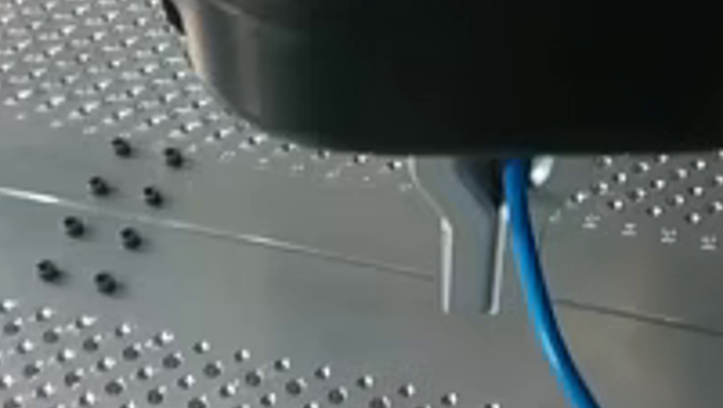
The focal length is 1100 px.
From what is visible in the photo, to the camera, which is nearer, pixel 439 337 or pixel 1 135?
pixel 439 337

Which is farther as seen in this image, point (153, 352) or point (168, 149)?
point (168, 149)

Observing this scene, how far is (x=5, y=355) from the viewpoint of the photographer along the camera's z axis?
516 millimetres

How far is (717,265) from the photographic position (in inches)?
21.37

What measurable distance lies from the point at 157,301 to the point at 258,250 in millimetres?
56

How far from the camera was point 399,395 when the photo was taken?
49.6cm

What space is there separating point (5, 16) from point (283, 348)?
12.17 inches

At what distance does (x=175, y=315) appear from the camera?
529 millimetres

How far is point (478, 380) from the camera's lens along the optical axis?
0.500m

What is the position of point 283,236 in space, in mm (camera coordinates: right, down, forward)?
(-40, 17, 562)

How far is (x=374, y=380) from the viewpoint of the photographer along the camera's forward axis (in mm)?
501

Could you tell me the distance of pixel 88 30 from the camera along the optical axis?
0.677m

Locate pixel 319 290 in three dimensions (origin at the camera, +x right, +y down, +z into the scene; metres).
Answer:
(-0.020, 0.043, 0.538)

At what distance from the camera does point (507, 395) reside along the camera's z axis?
1.622 ft

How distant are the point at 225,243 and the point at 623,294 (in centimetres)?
20.0

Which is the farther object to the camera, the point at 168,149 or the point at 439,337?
the point at 168,149

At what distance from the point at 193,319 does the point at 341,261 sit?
0.079m

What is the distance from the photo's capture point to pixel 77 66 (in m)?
0.655

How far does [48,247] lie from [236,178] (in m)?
0.102

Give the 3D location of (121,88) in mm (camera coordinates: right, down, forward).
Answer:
(-138, -66, 641)
